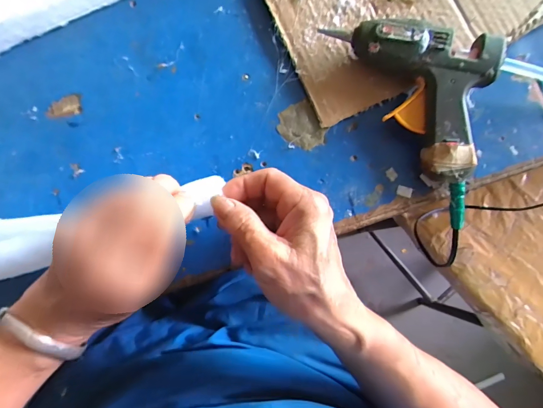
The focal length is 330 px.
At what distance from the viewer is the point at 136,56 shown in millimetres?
292

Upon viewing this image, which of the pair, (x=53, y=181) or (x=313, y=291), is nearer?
(x=313, y=291)

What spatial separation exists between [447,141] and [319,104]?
0.10 m

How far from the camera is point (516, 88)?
0.28m

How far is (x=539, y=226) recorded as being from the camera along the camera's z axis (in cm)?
47.1

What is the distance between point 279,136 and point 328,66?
7.1cm

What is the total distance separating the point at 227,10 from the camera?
0.961ft

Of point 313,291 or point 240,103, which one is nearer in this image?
point 313,291

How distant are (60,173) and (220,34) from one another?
18.2 centimetres

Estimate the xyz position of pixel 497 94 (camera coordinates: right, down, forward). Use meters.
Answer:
(0.189, -0.092, 0.276)

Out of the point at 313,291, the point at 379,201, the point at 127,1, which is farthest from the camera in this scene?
the point at 127,1

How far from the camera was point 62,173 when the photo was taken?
0.914ft

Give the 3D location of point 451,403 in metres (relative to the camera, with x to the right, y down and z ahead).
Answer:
(0.125, 0.138, 0.229)

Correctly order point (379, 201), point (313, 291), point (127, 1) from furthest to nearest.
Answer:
point (127, 1)
point (379, 201)
point (313, 291)

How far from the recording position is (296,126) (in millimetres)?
278

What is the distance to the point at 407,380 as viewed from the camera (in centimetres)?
21.8

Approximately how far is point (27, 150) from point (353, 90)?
0.28 meters

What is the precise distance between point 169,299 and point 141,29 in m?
0.26

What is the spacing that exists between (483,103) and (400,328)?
0.85 meters

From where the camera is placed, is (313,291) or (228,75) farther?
(228,75)

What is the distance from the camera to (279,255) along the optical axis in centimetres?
19.2

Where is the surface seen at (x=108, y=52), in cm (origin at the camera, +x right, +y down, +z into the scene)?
(-14.4, -13.4, 29.3)

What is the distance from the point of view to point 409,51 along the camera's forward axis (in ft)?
0.81
